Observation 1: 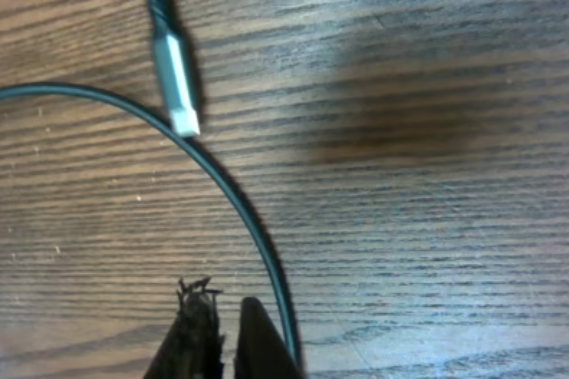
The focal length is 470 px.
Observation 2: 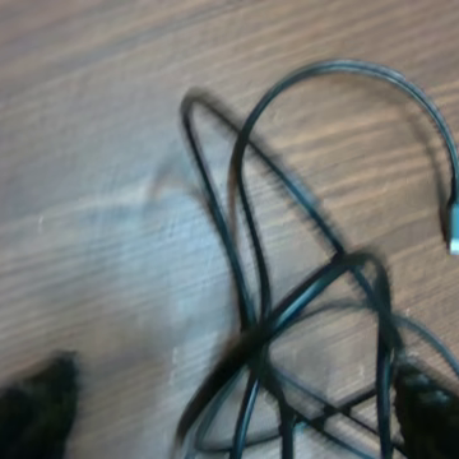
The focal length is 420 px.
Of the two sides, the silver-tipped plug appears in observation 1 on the left.
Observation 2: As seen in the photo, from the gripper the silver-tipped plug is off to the right.
